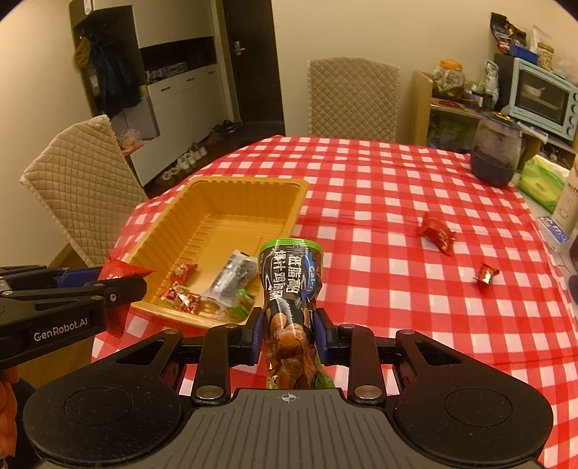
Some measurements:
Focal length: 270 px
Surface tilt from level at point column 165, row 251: 76 deg
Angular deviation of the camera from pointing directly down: 49 deg
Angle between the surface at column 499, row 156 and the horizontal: 81 deg
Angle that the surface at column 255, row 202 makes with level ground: 76 deg
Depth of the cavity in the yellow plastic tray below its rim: 64 mm
